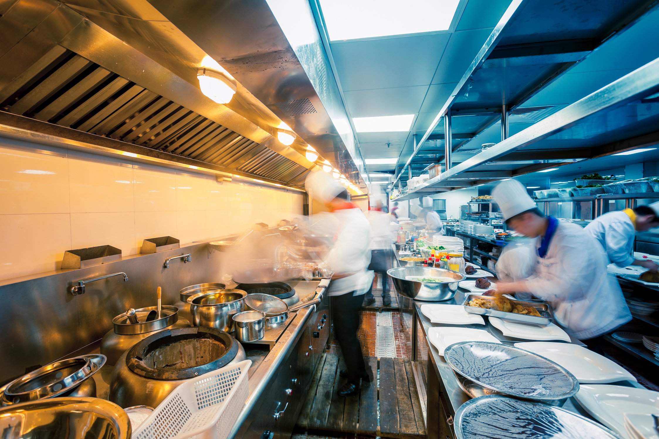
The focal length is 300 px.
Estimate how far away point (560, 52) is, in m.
1.308
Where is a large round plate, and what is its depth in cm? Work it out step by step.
Pixel: (511, 370)
Edge pixels: (444, 352), (577, 390)
Size in the image = √((577 − 444)² + (390 − 352)²) = 138 px
Real size ≈ 46.0 cm
Depth = focal length × real size / size in the image = 300 × 46.0 / 138 = 100.0 cm
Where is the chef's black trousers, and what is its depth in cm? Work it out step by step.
Pixel: (348, 333)
Edge pixels: (343, 294), (356, 384)
Size in the image = √((356 − 343)² + (384 − 294)²) = 91 px
Real size ≈ 66.7 cm
Depth = focal length × real size / size in the image = 300 × 66.7 / 91 = 219.9 cm
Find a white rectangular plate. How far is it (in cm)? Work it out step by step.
Pixel: (579, 361)
Edge pixels: (516, 343), (636, 379)
Size in the image = √((636 − 516)² + (379 − 343)²) = 125 px
Real size ≈ 44.9 cm
Depth = focal length × real size / size in the image = 300 × 44.9 / 125 = 107.8 cm
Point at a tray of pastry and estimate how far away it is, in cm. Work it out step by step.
Pixel: (509, 309)
Edge pixels: (462, 303), (553, 314)
Size in the image = √((553 − 462)² + (314 − 303)²) = 92 px
Real size ≈ 44.9 cm
Depth = focal length × real size / size in the image = 300 × 44.9 / 92 = 146.4 cm
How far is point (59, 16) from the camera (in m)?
0.864
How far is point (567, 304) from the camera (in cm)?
157.8
